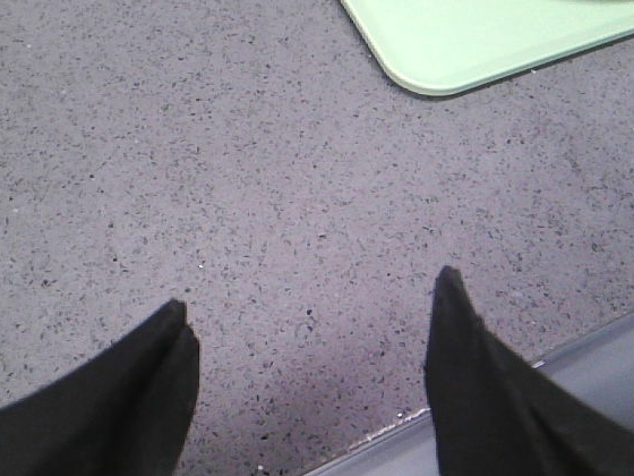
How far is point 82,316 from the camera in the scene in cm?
26.6

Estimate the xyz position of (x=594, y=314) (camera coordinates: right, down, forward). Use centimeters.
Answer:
(13.6, 3.7, 27.3)

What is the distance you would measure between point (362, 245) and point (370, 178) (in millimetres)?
42

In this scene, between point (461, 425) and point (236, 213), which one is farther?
point (236, 213)

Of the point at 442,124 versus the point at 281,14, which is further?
the point at 281,14

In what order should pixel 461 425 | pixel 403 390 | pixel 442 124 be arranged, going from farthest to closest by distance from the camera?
pixel 442 124 > pixel 403 390 > pixel 461 425

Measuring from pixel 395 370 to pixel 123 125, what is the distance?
201 mm

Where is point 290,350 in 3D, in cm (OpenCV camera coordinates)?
(-1.2, 5.2, 26.1)

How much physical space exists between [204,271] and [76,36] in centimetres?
18.2

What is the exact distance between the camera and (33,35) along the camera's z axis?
1.128 ft

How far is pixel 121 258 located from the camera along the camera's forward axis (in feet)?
0.92

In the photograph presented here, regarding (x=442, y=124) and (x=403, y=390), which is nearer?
(x=403, y=390)

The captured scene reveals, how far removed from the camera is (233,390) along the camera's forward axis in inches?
9.94

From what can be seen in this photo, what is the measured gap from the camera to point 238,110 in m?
0.32

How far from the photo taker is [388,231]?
0.954 feet

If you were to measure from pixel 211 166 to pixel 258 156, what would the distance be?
0.03 m

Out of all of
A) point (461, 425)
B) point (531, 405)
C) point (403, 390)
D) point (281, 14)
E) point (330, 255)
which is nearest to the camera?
point (531, 405)

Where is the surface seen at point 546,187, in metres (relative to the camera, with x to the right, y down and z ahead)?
(0.127, -0.028, 0.306)

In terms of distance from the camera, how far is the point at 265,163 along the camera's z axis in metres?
0.31

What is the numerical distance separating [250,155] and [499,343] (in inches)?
9.18

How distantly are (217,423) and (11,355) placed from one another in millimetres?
99

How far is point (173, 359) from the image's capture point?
0.10m

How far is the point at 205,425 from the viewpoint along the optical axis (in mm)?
245
